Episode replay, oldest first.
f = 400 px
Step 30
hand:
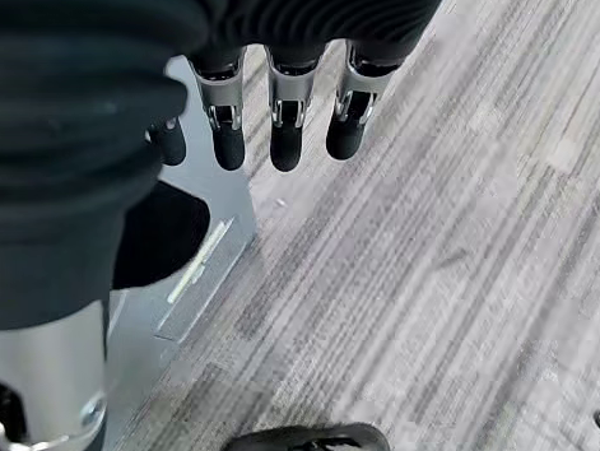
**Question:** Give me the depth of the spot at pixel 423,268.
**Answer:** 0.527 m

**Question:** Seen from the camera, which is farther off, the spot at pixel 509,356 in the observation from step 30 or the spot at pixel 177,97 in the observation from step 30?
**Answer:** The spot at pixel 509,356 in the observation from step 30

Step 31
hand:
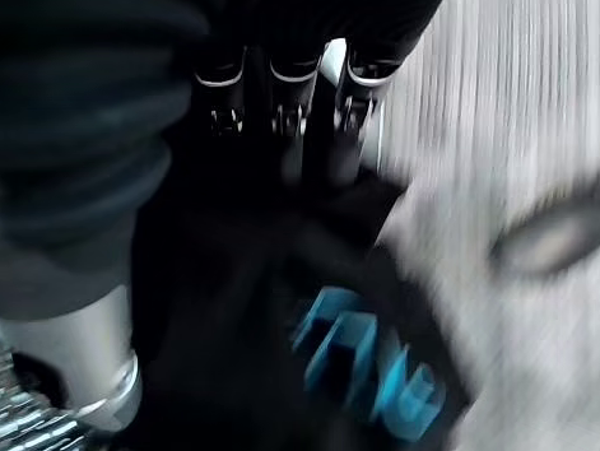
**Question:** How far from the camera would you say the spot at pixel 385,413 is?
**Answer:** 0.102 m

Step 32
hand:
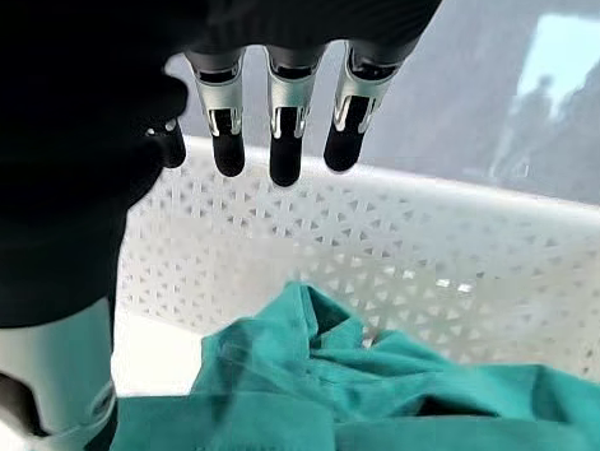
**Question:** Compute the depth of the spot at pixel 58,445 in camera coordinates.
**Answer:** 0.071 m

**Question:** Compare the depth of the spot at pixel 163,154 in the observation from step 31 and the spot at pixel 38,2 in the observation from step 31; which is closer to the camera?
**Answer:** The spot at pixel 38,2 in the observation from step 31

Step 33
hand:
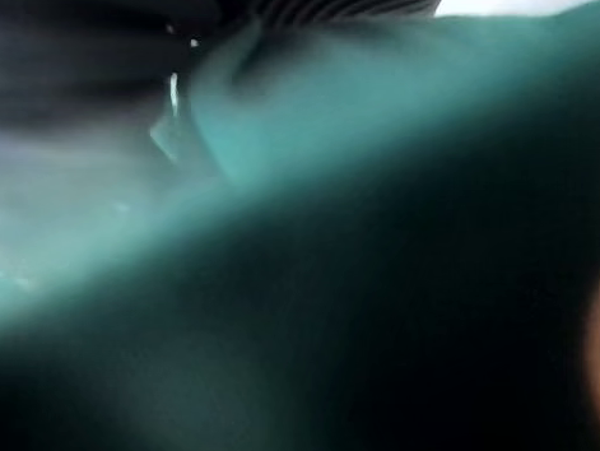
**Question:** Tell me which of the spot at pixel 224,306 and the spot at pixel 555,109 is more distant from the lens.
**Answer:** The spot at pixel 555,109

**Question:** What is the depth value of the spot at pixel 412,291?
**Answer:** 0.066 m

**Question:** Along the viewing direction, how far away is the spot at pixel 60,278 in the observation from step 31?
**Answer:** 0.053 m

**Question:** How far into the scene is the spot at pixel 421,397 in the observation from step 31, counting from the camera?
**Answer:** 0.106 m

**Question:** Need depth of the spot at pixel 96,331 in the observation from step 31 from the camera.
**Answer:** 0.061 m

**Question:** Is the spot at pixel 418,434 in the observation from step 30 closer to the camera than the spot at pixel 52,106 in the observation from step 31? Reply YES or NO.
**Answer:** NO

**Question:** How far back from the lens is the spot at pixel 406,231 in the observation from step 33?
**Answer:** 0.068 m

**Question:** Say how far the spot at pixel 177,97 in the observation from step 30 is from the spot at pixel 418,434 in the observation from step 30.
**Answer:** 0.503 m

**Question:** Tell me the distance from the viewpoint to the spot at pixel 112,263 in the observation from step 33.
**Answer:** 0.062 m

